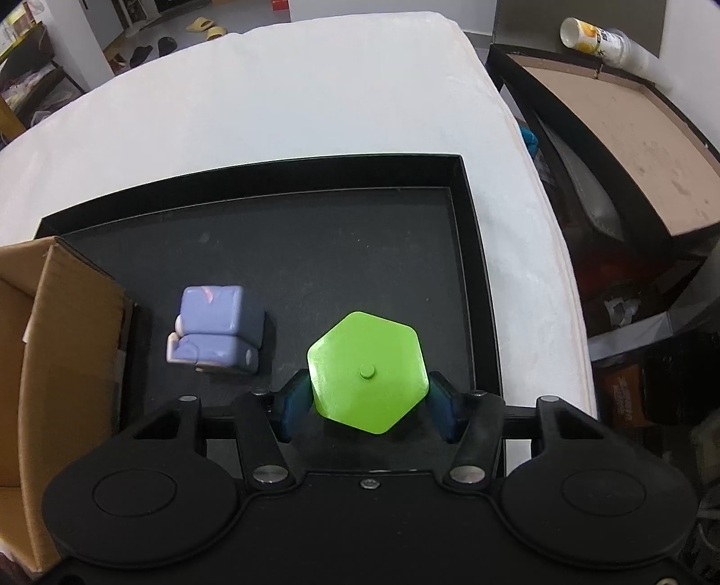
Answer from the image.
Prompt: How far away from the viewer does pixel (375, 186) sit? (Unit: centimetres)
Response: Approximately 23.3 centimetres

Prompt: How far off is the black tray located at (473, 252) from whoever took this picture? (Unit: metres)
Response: Approximately 0.194 metres

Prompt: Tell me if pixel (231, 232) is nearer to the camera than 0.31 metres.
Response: Yes

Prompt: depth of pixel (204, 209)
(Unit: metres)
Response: Approximately 0.235 metres

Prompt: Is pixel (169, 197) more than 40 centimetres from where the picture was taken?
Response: No

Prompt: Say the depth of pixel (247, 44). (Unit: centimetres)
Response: Approximately 36.3 centimetres

